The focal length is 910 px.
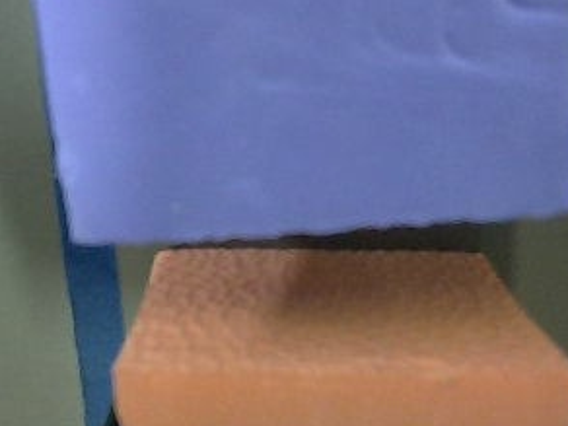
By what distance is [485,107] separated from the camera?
0.099 meters

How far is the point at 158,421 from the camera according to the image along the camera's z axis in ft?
0.387

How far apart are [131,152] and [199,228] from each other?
0.038 ft

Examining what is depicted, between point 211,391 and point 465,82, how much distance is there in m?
0.051

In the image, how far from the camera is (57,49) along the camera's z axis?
9.8 centimetres

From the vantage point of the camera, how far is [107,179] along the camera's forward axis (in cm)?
10.1

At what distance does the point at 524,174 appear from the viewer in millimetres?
101

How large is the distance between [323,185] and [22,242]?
8.8 centimetres

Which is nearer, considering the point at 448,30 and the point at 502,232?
the point at 448,30

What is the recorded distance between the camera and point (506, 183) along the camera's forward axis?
0.101 meters

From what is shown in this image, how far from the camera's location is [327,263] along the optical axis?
6.17 inches

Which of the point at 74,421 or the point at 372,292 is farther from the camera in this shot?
the point at 74,421

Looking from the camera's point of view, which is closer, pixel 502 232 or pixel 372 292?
pixel 372 292

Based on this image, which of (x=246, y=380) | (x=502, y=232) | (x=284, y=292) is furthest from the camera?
(x=502, y=232)

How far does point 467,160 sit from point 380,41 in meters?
0.016

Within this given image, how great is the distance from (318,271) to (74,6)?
71 mm

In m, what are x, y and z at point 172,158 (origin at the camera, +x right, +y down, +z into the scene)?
(-0.012, -0.006, 0.101)

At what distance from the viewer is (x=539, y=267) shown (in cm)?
17.0

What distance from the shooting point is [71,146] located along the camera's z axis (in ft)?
0.330

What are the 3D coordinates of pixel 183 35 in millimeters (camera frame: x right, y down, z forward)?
(-11, -19, 97)

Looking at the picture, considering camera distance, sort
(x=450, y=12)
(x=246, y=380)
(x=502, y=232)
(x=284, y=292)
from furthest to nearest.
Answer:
(x=502, y=232) → (x=284, y=292) → (x=246, y=380) → (x=450, y=12)

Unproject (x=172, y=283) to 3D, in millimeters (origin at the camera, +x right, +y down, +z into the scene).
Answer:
(-18, 11, 146)

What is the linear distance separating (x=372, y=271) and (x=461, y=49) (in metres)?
0.063
